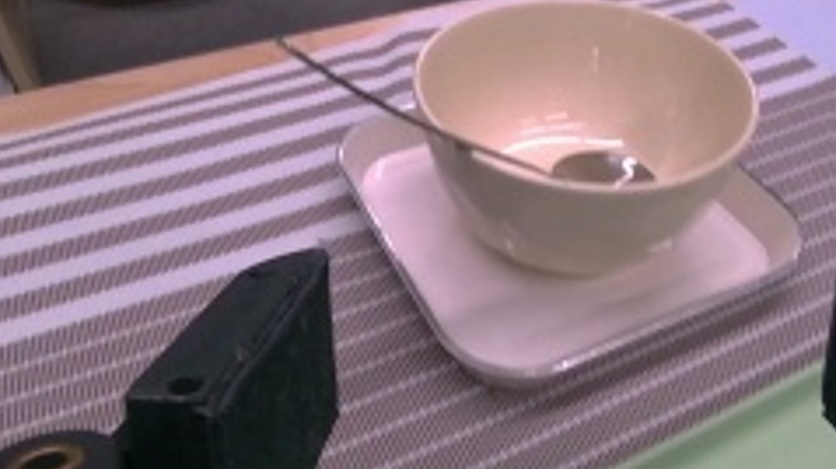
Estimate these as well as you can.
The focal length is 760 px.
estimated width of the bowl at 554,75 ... 11.5 centimetres.
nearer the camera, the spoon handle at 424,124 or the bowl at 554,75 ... The spoon handle.
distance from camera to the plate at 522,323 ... 27.1 centimetres.
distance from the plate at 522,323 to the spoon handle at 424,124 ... 7.8 centimetres.
